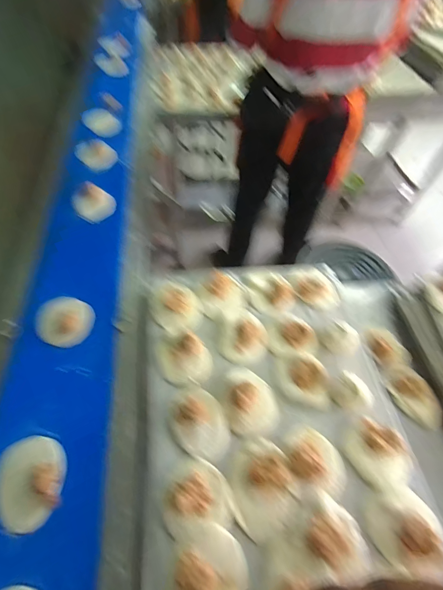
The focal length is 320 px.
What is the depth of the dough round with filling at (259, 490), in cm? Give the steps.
Edge pixels: (260, 438), (260, 544)
True span ~ 15.3 cm
Apparent span = 544 - 438 = 106 px
Depth = focal length * true span / apparent span = 320 * 15.3 / 106 = 46.2 cm
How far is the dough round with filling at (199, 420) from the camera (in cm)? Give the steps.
Edge pixels: (199, 387), (200, 457)
True span ~ 11.0 cm
Apparent span = sqrt((200 - 199)**2 + (457 - 387)**2) = 70 px
Depth = focal length * true span / apparent span = 320 * 11.0 / 70 = 50.3 cm
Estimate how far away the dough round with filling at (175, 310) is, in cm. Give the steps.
Edge pixels: (149, 306), (202, 306)
True span ~ 10.2 cm
Apparent span = 202 - 149 = 53 px
Depth = focal length * true span / apparent span = 320 * 10.2 / 53 = 61.6 cm
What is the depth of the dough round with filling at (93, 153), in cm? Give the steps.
Edge pixels: (82, 142), (110, 168)
True span ~ 11.6 cm
Apparent span = sqrt((110 - 82)**2 + (168 - 142)**2) = 38 px
Depth = focal length * true span / apparent span = 320 * 11.6 / 38 = 97.7 cm
